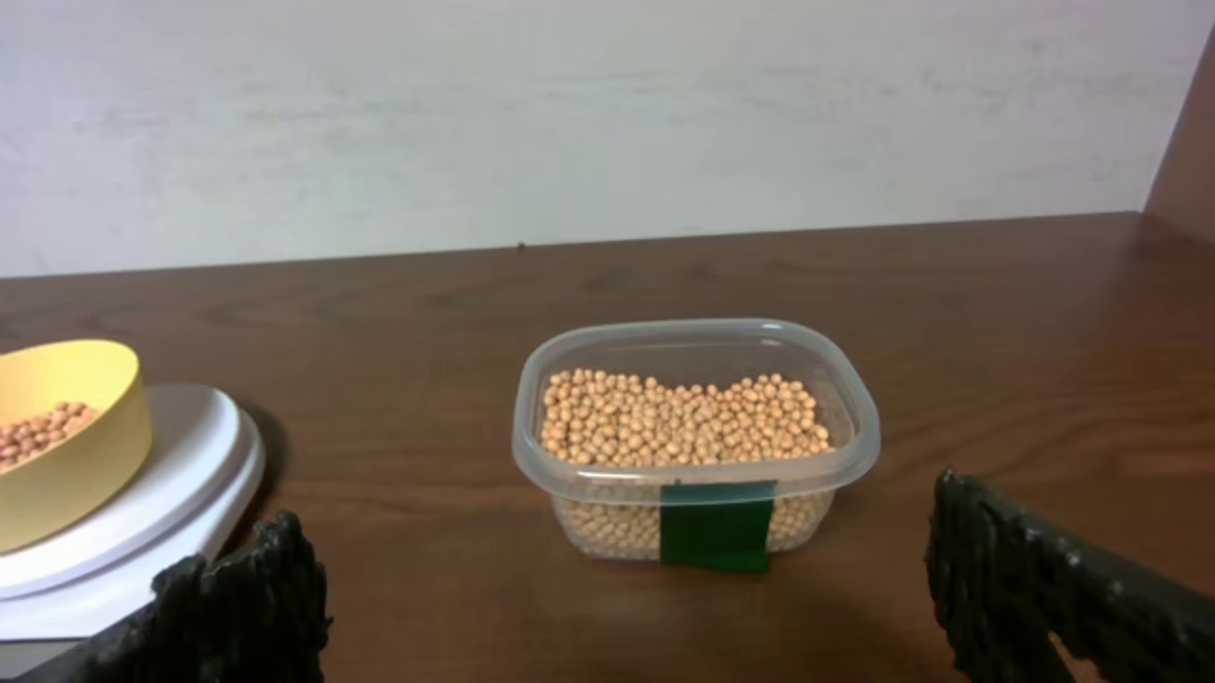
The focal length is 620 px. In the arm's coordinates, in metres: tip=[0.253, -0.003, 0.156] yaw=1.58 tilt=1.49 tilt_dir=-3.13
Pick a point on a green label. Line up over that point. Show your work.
Green label: pixel (714, 532)
Where the gripper would land: below the image
Offset right in the image ≈ 0.044 m
Offset up in the image ≈ 0.125 m
Image right, in the arm's axes = (cos(yaw), sin(yaw)) = (cos(1.58), sin(1.58)) = (-0.009, 1.000)
Image up, in the arm's axes = (-sin(yaw), cos(yaw)) = (-1.000, -0.009)
Move = offset right · image right + offset up · image up = 0.044 · (-0.009, 1.000) + 0.125 · (-1.000, -0.009) = (-0.125, 0.043) m
Target = tip + move = (0.253, -0.003) + (-0.125, 0.043) = (0.128, 0.040) m
Length of the move = √((-0.125)² + 0.043²) = 0.132 m
Already lined up (within 0.02 m)? 0.132 ≥ 0.02, so no
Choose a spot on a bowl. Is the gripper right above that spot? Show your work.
Bowl: pixel (61, 482)
Where the gripper would land: below the image
Offset right in the image ≈ -0.237 m
Offset up in the image ≈ 0.131 m
Image right, in the arm's axes = (cos(yaw), sin(yaw)) = (cos(1.58), sin(1.58)) = (-0.009, 1.000)
Image up, in the arm's axes = (-sin(yaw), cos(yaw)) = (-1.000, -0.009)
Move = offset right · image right + offset up · image up = -0.237 · (-0.009, 1.000) + 0.131 · (-1.000, -0.009) = (-0.129, -0.238) m
Target = tip + move = (0.253, -0.003) + (-0.129, -0.238) = (0.124, -0.241) m
Length of the move = √((-0.129)² + (-0.238)²) = 0.271 m
Lined up (within 0.02 m)? 0.271 ≥ 0.02, so no
